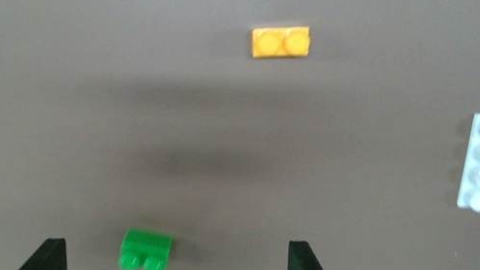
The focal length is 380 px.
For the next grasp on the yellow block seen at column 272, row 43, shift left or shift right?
right
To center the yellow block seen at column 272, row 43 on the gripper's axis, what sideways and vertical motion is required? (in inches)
right 3.4 inches, then up 4.3 inches
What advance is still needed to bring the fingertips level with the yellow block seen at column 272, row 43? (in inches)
10.1 inches
